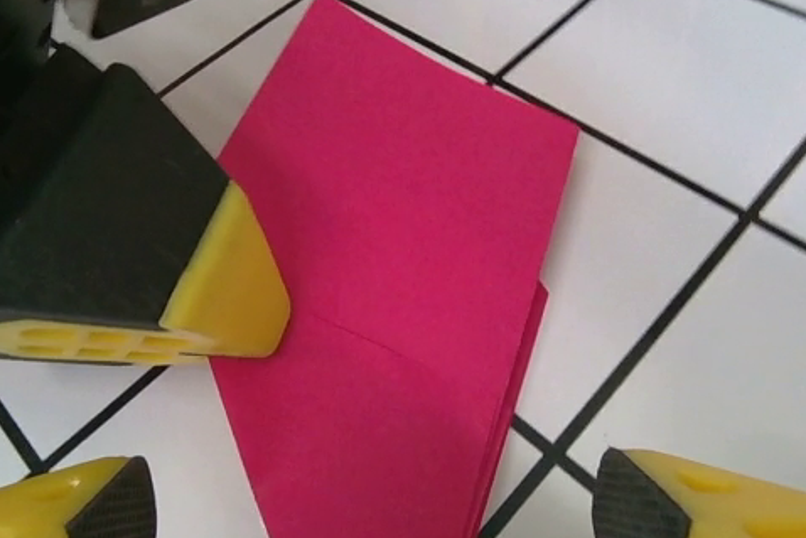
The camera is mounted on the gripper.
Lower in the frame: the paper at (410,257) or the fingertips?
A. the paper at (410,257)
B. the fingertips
B.

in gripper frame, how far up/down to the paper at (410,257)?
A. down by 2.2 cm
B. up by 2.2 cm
A.

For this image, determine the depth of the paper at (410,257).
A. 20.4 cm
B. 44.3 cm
A.

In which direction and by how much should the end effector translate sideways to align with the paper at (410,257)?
Right by 1.3 cm

